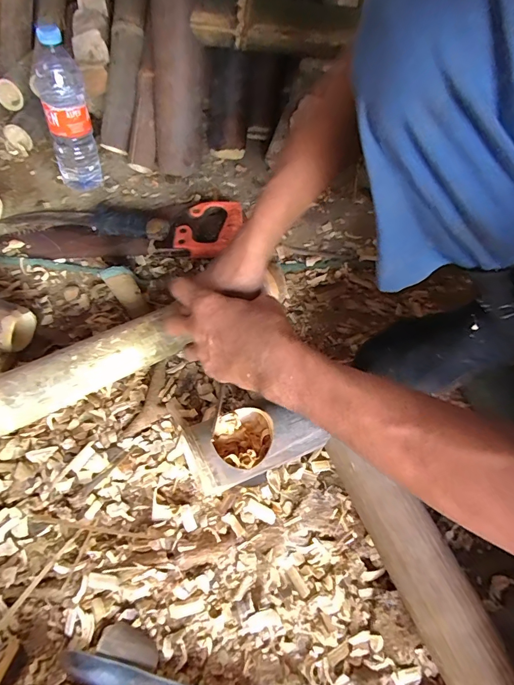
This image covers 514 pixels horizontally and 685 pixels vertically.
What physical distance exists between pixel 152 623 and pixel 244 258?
38.0 cm

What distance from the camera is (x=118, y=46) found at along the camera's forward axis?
676 mm

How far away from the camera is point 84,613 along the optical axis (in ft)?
1.254

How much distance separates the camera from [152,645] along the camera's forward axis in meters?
0.378

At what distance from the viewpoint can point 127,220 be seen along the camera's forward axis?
611mm

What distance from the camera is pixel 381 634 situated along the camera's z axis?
16.23 inches

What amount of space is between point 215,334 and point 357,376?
131 millimetres

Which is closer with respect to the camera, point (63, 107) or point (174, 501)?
point (174, 501)

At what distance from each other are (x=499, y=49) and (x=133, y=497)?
18.90 inches

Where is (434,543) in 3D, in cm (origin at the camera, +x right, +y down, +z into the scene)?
(17.1, 19.6, 40.6)

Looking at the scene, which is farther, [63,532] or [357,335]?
[357,335]

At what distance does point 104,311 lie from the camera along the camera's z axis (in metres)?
0.570

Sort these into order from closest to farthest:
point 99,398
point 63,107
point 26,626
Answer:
point 26,626
point 99,398
point 63,107

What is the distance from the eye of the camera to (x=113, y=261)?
0.620 m

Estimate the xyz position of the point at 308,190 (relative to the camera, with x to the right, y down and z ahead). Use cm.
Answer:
(5.0, -15.2, 40.5)

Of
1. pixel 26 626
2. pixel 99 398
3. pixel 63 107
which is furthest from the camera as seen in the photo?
pixel 63 107

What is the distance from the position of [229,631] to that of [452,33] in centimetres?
48.9

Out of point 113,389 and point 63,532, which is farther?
point 113,389

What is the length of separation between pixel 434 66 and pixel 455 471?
0.219 meters

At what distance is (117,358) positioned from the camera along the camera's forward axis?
1.550 feet

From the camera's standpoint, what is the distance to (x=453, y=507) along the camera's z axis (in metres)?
0.261

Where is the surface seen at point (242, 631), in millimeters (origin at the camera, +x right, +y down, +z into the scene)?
(-17, 289, 396)

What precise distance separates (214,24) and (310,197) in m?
0.368
